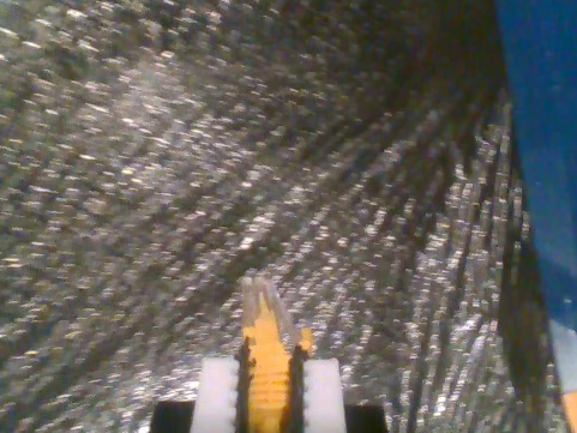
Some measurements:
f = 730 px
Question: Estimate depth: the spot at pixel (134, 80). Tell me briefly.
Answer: Approximately 279mm.

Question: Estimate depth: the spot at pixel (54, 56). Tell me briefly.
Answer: Approximately 271mm.

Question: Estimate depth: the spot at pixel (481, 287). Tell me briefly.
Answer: Approximately 328mm.

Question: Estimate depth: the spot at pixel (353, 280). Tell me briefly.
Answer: Approximately 312mm.

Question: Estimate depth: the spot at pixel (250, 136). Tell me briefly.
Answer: Approximately 294mm.

